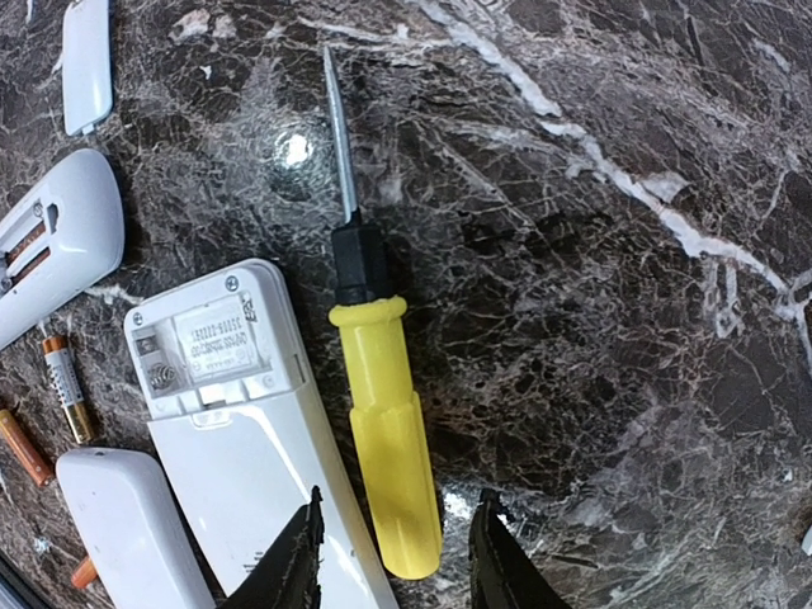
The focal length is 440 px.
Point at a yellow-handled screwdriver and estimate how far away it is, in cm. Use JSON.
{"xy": [385, 418], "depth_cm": 10.1}
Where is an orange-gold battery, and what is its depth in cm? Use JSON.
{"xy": [57, 352], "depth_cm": 13.1}
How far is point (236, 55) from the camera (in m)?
0.114
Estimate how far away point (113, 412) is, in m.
0.137
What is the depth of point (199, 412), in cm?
11.0
